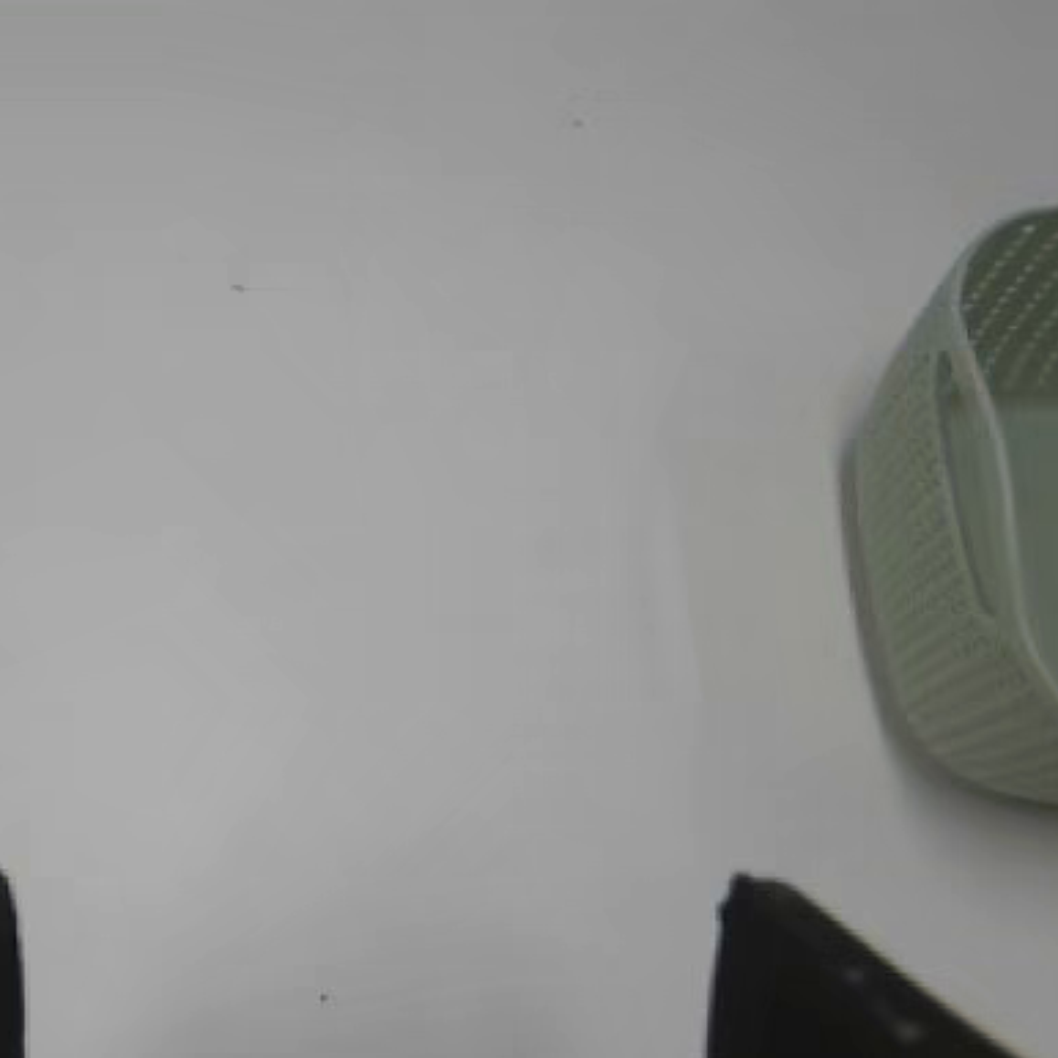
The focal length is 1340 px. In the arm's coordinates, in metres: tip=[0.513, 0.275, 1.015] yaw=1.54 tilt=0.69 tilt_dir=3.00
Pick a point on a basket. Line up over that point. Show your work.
Basket: pixel (1034, 445)
Going straight down, the gripper lands at: (261, 1030)
Offset right in the image ≈ 0.249 m
Offset up in the image ≈ 0.189 m
Image right, in the arm's axes = (cos(yaw), sin(yaw)) = (cos(1.54), sin(1.54)) = (0.031, 1.000)
Image up, in the arm's axes = (-sin(yaw), cos(yaw)) = (-1.000, 0.031)
Move = offset right × image right + offset up × image up = 0.249 × (0.031, 1.000) + 0.189 × (-1.000, 0.031) = (-0.181, 0.255) m
Goal = tip + move = (0.513, 0.275) + (-0.181, 0.255) = (0.332, 0.530) m
Distance to move = √((-0.181)² + 0.255²) = 0.313 m
Lined up already (within 0.02 m)? 0.313 ≥ 0.02, so no
